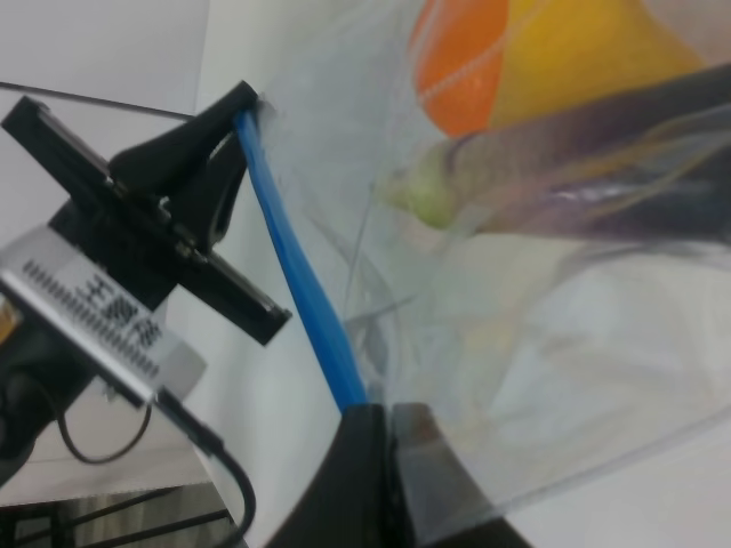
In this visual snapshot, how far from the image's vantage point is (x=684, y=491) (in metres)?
0.283

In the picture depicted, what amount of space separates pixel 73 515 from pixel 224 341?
3.247 metres

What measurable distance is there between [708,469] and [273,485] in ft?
1.329

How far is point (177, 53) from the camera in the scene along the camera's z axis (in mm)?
808

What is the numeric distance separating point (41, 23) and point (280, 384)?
0.472 metres

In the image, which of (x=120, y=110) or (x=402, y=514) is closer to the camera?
(x=402, y=514)

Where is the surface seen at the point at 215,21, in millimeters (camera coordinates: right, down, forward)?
(-165, -287, 775)

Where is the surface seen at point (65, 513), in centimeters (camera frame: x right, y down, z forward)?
(-147.5, 116.8, 345.1)

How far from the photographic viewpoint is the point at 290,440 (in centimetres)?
57.9

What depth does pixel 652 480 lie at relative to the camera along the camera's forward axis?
29.4 centimetres

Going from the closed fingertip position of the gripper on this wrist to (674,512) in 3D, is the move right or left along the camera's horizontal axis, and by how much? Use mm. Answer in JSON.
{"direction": "right", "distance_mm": 124}

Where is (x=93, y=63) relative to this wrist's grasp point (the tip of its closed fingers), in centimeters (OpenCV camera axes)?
(-30.6, -27.0, 65.7)

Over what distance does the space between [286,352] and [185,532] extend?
2297 millimetres

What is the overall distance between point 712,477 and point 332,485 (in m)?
0.238

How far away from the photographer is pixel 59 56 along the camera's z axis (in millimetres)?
759

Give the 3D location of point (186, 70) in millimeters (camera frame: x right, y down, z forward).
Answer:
(-208, -246, 821)

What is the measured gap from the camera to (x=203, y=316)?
770mm

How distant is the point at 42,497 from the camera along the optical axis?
5.047ft

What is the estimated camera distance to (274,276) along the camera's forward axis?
2.030ft

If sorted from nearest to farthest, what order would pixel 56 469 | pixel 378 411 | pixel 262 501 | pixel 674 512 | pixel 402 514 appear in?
pixel 402 514
pixel 378 411
pixel 674 512
pixel 262 501
pixel 56 469

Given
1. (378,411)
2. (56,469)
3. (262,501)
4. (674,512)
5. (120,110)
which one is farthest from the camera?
(56,469)

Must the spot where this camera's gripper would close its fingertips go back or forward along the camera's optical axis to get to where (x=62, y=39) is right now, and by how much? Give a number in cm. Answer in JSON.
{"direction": "forward", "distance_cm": 63.3}

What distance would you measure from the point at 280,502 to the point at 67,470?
1.111 metres

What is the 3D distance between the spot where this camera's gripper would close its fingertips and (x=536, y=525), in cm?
26.2

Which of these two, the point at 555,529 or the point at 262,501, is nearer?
the point at 555,529

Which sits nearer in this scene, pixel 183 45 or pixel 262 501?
pixel 262 501

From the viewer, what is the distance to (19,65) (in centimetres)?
74.7
